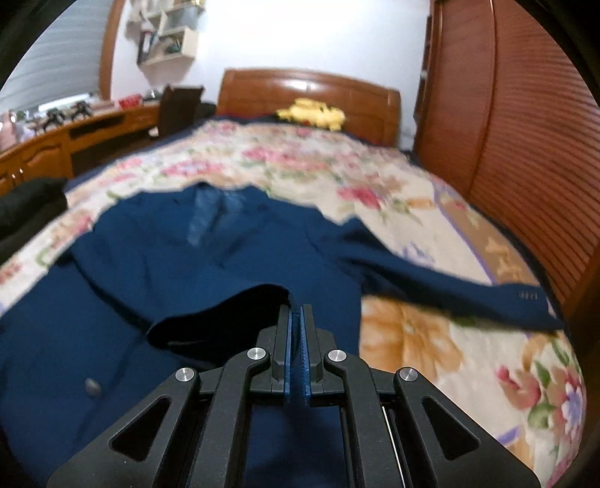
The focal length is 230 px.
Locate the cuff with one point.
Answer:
(225, 312)

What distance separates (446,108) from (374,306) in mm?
1333

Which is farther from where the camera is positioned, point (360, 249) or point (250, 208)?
point (250, 208)

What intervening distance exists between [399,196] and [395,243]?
0.29m

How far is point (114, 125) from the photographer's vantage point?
1.03 meters

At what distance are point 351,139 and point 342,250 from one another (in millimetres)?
1349

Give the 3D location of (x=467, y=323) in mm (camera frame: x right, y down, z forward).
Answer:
(252, 107, 251)

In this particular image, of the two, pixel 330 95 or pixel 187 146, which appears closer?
pixel 187 146

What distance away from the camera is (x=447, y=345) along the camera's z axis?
22.4 centimetres

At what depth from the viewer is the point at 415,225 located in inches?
19.10

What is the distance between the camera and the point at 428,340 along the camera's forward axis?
0.23 meters

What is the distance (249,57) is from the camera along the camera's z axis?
141.6cm

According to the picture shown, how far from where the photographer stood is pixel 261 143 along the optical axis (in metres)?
1.08

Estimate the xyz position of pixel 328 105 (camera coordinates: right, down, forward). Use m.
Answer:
(0.266, -1.089, 1.499)

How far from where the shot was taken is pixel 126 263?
25.2 cm

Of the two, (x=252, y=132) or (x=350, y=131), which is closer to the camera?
(x=252, y=132)

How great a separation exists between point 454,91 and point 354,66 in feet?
3.01

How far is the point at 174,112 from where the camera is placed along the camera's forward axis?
1.10m
